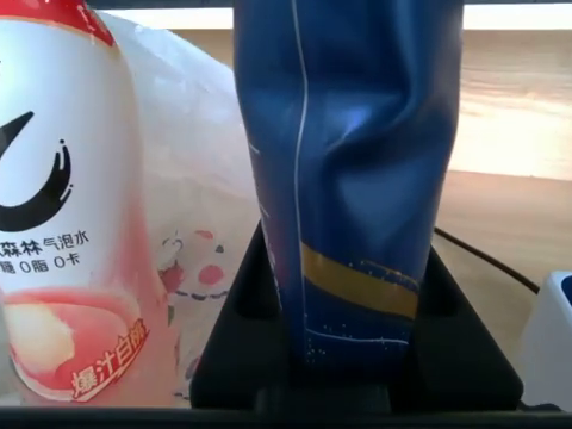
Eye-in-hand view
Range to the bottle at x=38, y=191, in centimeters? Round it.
12 cm

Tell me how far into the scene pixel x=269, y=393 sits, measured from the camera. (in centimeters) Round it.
6 cm

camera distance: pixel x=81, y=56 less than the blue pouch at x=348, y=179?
no

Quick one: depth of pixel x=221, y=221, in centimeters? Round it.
28 cm

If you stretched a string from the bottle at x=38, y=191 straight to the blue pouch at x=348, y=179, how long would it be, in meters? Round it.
0.10 m

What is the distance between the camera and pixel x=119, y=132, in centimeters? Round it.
13 cm

